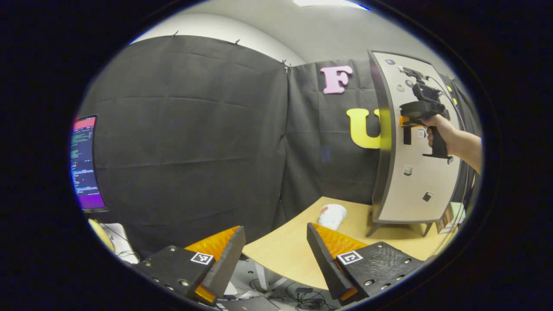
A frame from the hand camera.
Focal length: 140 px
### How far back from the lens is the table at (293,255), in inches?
15.8 in.

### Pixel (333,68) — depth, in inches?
35.9 in.

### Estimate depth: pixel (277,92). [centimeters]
112.8 cm.

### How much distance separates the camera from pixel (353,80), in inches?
32.7 in.

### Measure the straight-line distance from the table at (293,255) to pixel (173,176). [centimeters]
75.9 cm.

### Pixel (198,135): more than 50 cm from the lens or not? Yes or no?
Yes.

